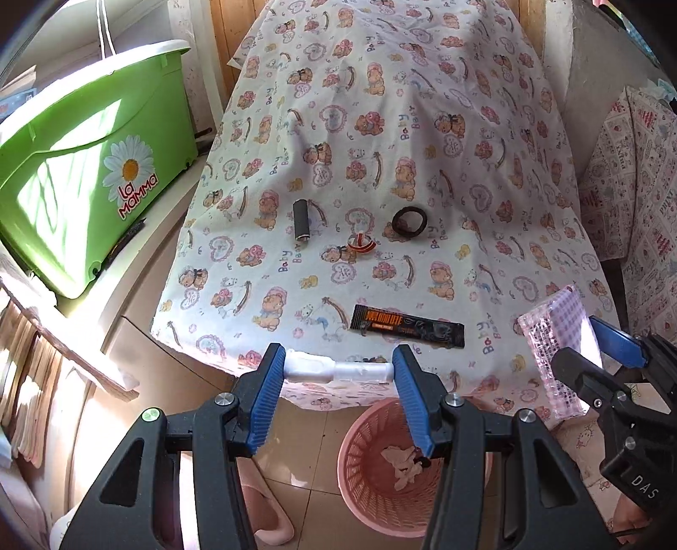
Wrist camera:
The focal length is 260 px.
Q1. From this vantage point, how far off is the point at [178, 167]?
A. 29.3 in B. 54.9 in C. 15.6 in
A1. C.

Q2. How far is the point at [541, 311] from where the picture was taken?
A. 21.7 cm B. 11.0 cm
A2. B.

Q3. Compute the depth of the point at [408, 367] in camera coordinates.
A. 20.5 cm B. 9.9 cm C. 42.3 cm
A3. B.

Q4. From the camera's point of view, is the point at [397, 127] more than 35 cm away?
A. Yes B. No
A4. B.

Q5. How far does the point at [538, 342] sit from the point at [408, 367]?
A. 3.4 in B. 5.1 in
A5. A.

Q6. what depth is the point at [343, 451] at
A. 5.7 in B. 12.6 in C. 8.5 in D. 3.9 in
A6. B.

